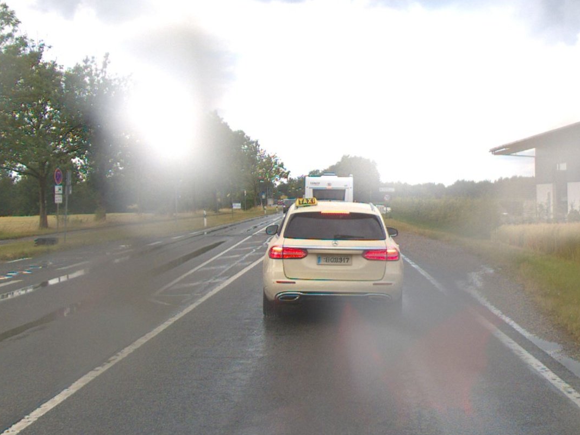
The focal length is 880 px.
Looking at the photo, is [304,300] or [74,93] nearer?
[304,300]

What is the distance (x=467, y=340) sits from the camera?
9.52 metres

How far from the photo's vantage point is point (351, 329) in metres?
10.5

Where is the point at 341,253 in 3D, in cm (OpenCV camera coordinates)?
(62, 42, 1060)

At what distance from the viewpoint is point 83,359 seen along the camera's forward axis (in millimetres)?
8554

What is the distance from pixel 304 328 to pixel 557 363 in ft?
10.9

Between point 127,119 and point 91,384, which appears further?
point 127,119

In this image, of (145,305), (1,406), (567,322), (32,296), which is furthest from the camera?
(32,296)

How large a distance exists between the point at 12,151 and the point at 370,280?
3793cm

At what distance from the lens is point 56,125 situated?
52.3 meters

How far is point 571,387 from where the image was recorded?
7214mm

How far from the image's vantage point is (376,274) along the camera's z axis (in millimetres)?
10617

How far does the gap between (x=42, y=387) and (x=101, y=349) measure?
1.83 metres

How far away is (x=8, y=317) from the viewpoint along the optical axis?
12.6 meters

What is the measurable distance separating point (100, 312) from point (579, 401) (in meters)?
7.49

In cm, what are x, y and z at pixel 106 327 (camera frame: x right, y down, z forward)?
(-222, 127, 1090)

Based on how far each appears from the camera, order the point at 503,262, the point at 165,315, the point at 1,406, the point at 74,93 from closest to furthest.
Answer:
the point at 1,406 < the point at 165,315 < the point at 503,262 < the point at 74,93

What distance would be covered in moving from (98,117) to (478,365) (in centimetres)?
4837

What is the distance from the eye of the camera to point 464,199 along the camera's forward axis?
169ft

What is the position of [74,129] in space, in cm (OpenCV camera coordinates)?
(-1361, -532, 5657)

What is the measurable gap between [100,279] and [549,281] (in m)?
9.01

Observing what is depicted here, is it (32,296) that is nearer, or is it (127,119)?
(32,296)

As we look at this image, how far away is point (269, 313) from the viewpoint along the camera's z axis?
11562mm
